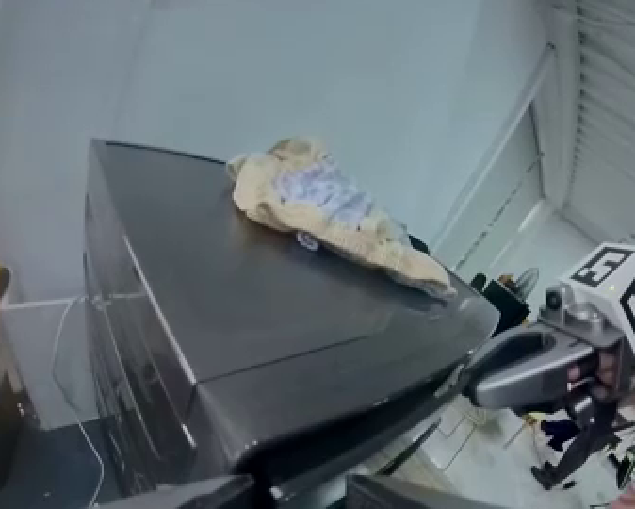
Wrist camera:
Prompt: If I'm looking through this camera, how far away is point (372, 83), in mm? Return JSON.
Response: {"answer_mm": 970}

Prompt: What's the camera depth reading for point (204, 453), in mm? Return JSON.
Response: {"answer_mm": 97}

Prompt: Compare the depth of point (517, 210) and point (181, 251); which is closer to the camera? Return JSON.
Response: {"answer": "point (181, 251)"}

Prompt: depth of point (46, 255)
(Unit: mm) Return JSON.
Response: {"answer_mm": 549}

